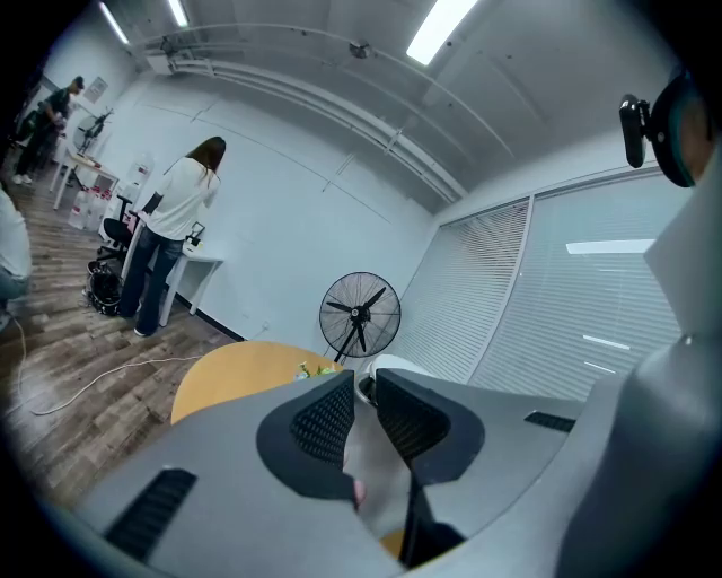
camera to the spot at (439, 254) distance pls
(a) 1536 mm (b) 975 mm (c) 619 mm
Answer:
(a)
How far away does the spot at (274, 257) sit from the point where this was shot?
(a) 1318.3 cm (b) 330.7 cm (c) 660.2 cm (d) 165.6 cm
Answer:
(d)
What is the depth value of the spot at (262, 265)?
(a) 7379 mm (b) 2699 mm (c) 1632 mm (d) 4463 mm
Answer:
(c)
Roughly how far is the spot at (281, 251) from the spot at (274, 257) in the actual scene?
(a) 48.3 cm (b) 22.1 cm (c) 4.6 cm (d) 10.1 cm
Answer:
(d)
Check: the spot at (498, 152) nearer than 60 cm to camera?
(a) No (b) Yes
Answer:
(a)
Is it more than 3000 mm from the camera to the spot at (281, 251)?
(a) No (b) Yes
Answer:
(a)
